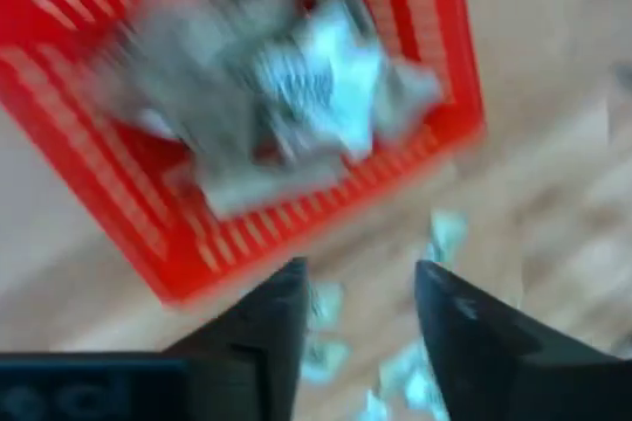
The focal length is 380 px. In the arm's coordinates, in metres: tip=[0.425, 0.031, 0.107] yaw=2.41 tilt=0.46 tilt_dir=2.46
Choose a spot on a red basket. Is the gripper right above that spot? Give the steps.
Red basket: pixel (27, 40)
Where the gripper would land: (304, 227)
Gap right in the picture ≈ -0.080 m
Gap up in the picture ≈ 0.068 m
Picture right, in the arm's axes = (cos(yaw), sin(yaw)) = (cos(2.41), sin(2.41)) = (-0.744, 0.668)
Picture up, in the arm's axes = (-sin(yaw), cos(yaw)) = (-0.668, -0.744)
Move = gap right × picture right + gap up × picture up = -0.080 × (-0.744, 0.668) + 0.068 × (-0.668, -0.744) = (0.014, -0.104) m
Target = tip + move = (0.425, 0.031) + (0.014, -0.104) = (0.439, -0.073) m
Distance to move = √(0.014² + (-0.104)²) = 0.105 m
Lined up (within 0.02 m)? 0.105 ≥ 0.02, so no
